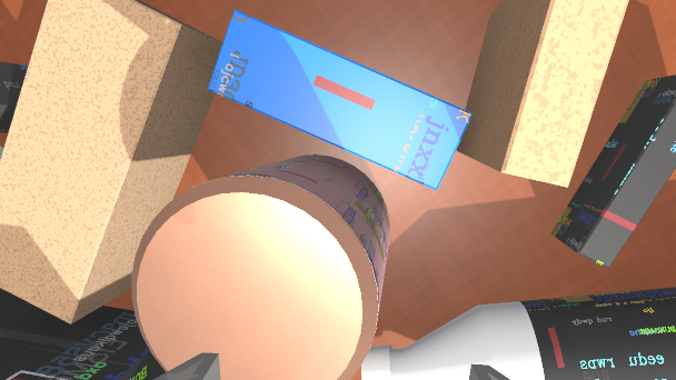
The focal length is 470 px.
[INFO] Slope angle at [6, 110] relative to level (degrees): 90 degrees
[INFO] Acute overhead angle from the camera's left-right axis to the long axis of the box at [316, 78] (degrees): 23 degrees
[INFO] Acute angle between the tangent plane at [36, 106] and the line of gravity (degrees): 90 degrees
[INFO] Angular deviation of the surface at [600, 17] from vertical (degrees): 90 degrees
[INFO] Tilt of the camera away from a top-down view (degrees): 11 degrees
